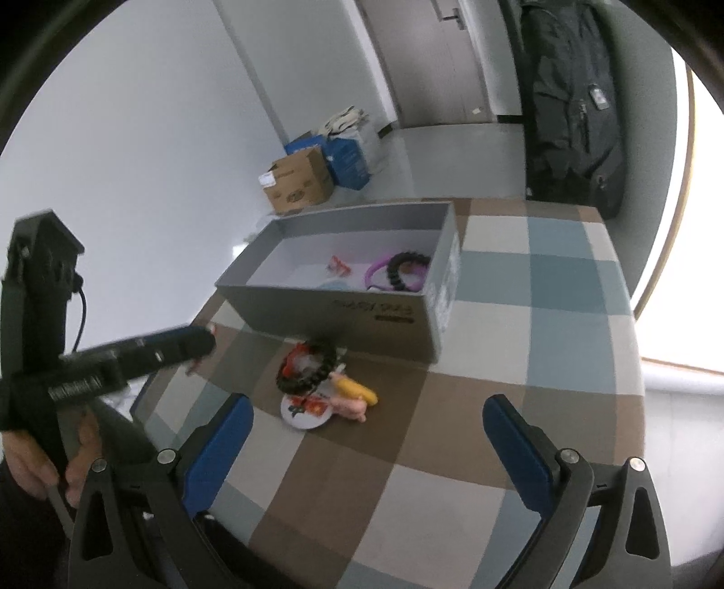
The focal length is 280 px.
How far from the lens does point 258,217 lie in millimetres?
1166

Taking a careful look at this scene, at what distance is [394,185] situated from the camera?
133.0cm

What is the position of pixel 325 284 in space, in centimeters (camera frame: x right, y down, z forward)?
(-3.9, -2.7, 24.1)

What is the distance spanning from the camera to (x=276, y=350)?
22.9 centimetres

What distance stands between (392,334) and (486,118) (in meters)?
2.456

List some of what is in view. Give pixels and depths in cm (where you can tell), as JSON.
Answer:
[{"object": "grey box", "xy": [343, 317], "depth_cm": 17.3}, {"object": "black beaded bracelet", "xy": [312, 369]}, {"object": "purple ring-shaped bangle", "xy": [371, 271]}, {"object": "checked tablecloth", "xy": [520, 326], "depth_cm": 17.1}]

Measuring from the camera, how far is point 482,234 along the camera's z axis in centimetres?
24.7

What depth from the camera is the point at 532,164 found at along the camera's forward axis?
1.268 ft

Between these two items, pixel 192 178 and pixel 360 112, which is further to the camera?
pixel 360 112

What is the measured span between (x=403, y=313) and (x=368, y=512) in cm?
11.2

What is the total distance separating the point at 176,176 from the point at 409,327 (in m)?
1.119

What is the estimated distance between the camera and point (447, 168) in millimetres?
1314

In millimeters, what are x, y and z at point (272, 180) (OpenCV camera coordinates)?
(-415, -572, 1039)

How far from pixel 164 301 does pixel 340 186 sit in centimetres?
93.9

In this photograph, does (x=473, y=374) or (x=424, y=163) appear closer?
(x=473, y=374)

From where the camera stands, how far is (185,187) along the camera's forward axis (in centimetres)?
82.7

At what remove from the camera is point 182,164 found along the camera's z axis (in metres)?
0.782

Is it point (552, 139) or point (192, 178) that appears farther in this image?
point (192, 178)
